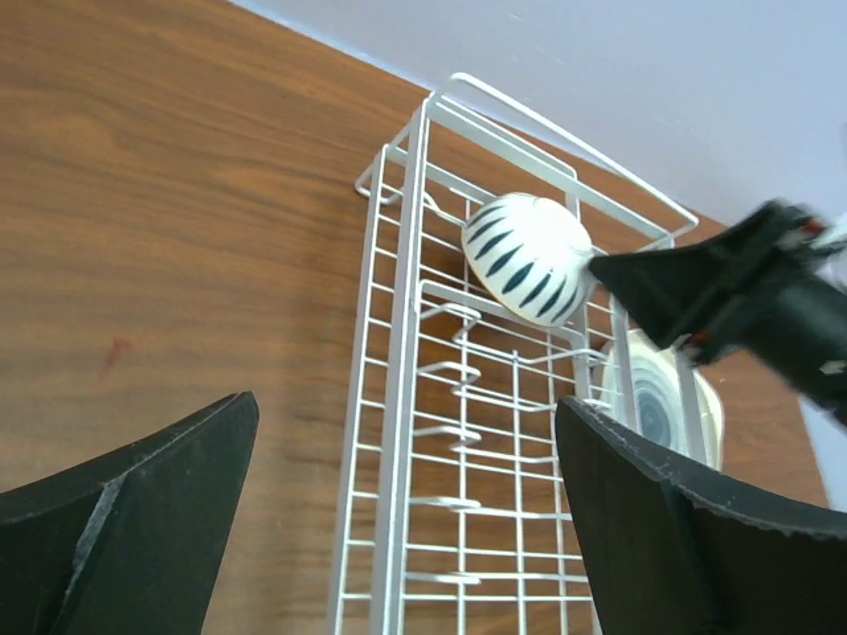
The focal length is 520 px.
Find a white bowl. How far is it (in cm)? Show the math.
Pixel: (527, 248)
Edge pixels: (484, 206), (582, 304)
Apparent size = √((582 − 484)² + (304 − 206)²) = 139 px
Actual size ≈ 9.8 cm
Distance from the camera = focal length × actual size ÷ apparent size = 520 × 9.8 ÷ 139 = 36.7 cm
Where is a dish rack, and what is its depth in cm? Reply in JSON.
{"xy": [457, 541], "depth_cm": 36.1}
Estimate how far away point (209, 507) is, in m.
0.12
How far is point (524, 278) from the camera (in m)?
0.35
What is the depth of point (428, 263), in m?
0.43
